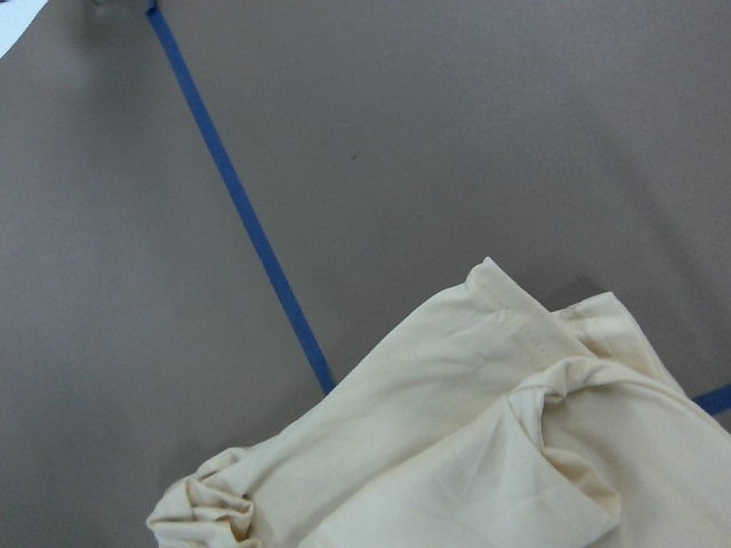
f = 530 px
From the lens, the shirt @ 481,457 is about 24.3 centimeters away.
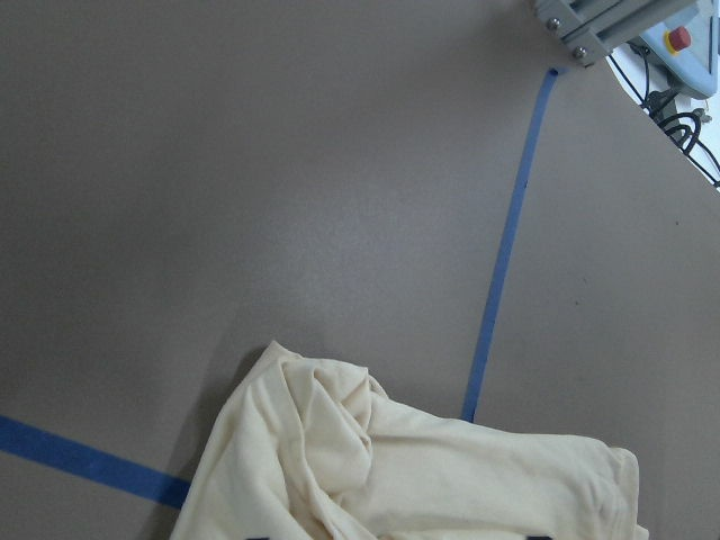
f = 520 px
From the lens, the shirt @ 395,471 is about 23.6 centimeters away.
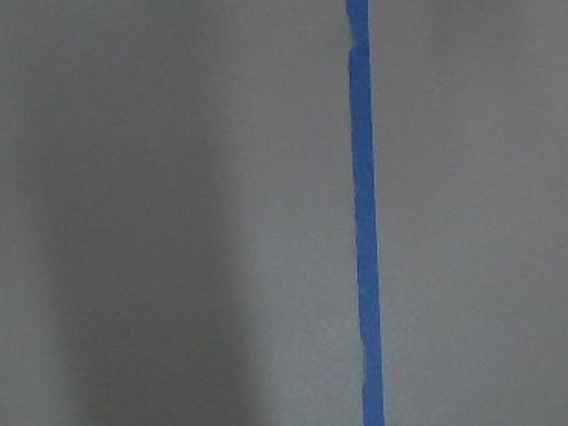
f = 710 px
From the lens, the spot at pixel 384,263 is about 33.3 centimeters away.
